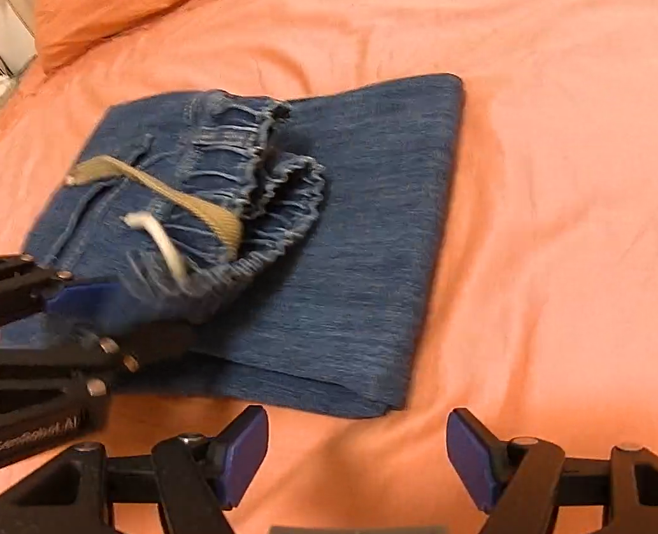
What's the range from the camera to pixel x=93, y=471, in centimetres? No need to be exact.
7 centimetres

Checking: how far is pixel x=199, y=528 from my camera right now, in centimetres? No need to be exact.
6 centimetres

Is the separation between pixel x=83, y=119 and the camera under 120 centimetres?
Yep

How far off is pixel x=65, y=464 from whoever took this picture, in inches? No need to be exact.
3 inches

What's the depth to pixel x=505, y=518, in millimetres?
61 millimetres

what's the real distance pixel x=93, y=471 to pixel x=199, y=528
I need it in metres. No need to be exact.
0.03 metres

